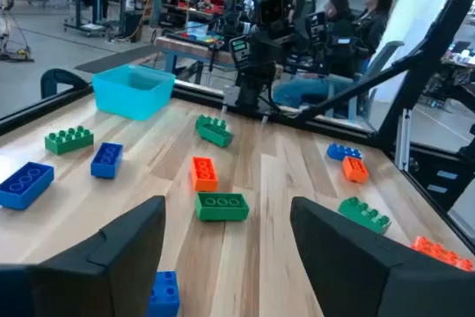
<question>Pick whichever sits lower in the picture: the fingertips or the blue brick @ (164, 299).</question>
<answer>In the picture, the blue brick @ (164, 299) appears lower than the fingertips.</answer>
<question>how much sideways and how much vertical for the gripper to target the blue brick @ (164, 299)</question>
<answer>Move 4.7 centimetres to the left and 13.4 centimetres down to align with the blue brick @ (164, 299).</answer>
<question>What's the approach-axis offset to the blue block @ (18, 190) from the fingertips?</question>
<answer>Estimated 18.3 centimetres.</answer>
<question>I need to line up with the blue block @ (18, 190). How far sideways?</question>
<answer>21.8 centimetres to the left.</answer>
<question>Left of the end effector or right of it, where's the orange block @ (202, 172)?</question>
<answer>Confirmed: left.</answer>
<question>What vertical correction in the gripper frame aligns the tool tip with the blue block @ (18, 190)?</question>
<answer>The gripper's vertical error to the blue block @ (18, 190), expressed in its own frame, is 8.1 centimetres down.</answer>
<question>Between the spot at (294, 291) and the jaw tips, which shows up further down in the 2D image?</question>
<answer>In the 2D image, the spot at (294, 291) appears further down.</answer>
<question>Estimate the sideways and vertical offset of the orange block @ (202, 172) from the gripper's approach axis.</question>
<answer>In the gripper's own frame, pointing the fingers straight at the orange block @ (202, 172) calls for a shift of 1.9 centimetres to the left and 10.3 centimetres down.</answer>
